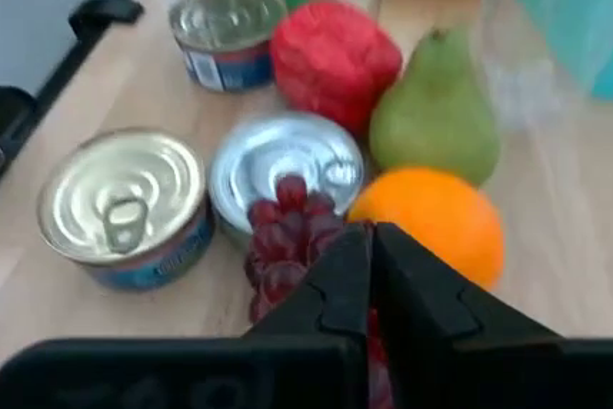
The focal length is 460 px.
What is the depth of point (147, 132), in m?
0.265
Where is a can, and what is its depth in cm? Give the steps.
Pixel: (126, 206)
Edge pixels: (39, 208), (207, 208)
Apparent size = 207 - 39 = 168 px
Physical size ≈ 8.5 cm
Depth = focal length * physical size / apparent size = 460 * 8.5 / 168 = 23.3 cm
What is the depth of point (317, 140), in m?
0.271
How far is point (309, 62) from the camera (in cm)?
27.8
